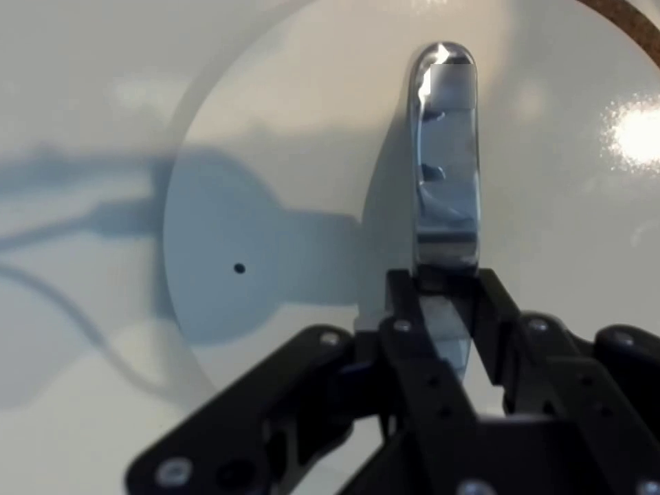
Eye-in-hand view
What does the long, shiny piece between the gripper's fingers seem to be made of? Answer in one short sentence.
It seems to be made of polished metal.
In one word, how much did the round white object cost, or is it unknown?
Unknown
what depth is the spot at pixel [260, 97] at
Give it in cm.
18.6
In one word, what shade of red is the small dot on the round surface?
Black
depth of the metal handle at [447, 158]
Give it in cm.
15.7
